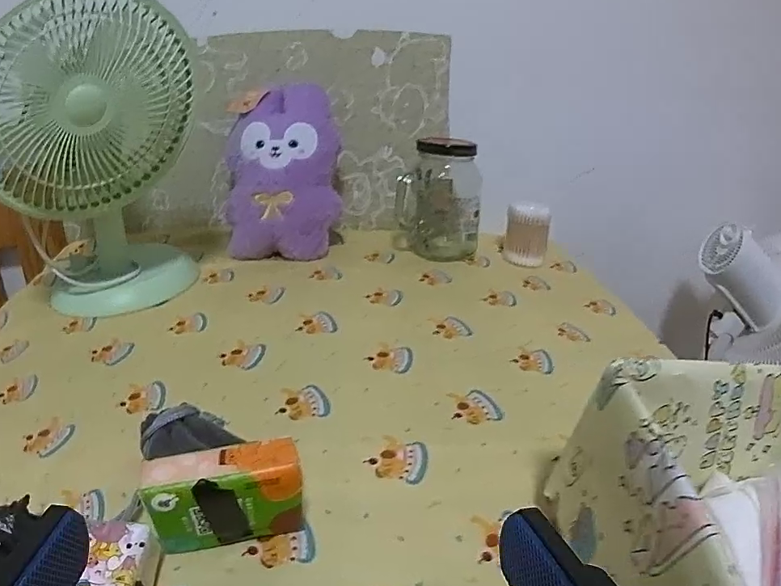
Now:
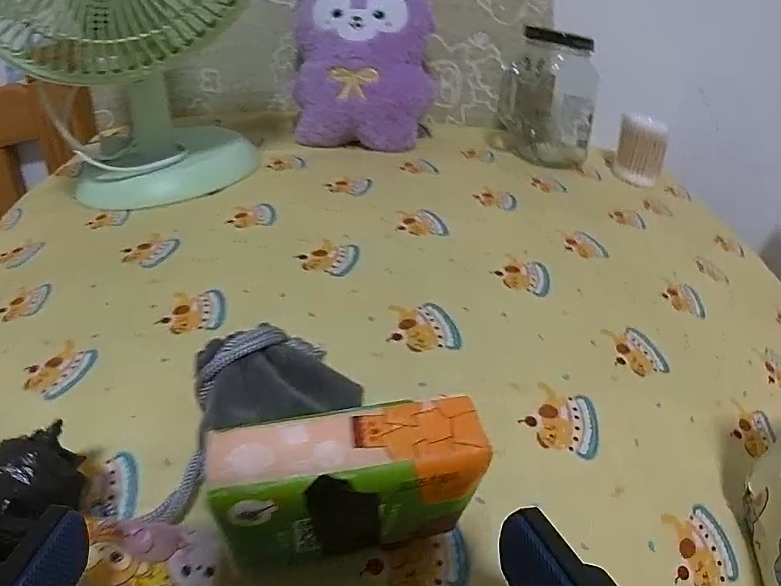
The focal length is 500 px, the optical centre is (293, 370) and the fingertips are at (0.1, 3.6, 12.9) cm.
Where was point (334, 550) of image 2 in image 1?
[224, 539]
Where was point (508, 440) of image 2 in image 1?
[353, 473]
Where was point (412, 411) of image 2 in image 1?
[256, 445]
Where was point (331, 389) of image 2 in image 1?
[218, 440]
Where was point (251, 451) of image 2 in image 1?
[164, 469]
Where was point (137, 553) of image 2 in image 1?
[100, 537]
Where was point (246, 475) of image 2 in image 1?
[160, 481]
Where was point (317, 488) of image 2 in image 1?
[198, 486]
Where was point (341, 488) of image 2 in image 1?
[212, 486]
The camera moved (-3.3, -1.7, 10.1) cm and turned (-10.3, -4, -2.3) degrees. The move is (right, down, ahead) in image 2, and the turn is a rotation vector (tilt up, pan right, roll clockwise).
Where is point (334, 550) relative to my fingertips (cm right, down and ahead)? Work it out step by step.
Match in image 1: (224, 539)
Lens distortion: small
Corrected for the turn = (224, 539) rotated by (10.3, 4, 2.3) degrees = (257, 441)
Disparity in y = 441 - 550 = -109 px
Pixels from centre = 441 - 370 = 71 px
Depth = (focal length × move down - pixels from centre × move ahead) / disparity = (500 × (-1.7) - 71 × 10.1) / (-109) = (-850 - 717.1) / (-109) = -1567.1 / (-109) = 14.4 cm
Right of the camera ≈ 1.2 cm
Down from the camera ≈ 5.5 cm
Offset = (right, down, depth) - fingertips = (1.2, 5.5, 14.4) - (0.1, 3.6, 12.9) = (1.1, 1.9, 1.5) cm
Would the fingertips close on that exact spot? no
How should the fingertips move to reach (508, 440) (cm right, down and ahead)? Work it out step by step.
Match in image 1: (353, 473)
Lens distortion: too large to triangulate
Depth ≈ 18.3 cm
Right of the camera ≈ 8.5 cm
Down from the camera ≈ 2.8 cm
Offset = (right, down, depth) - fingertips = (8.5, 2.8, 18.3) - (0.1, 3.6, 12.9) = (8.4, -0.8, 5.4) cm
Would the fingertips close on that exact spot? no
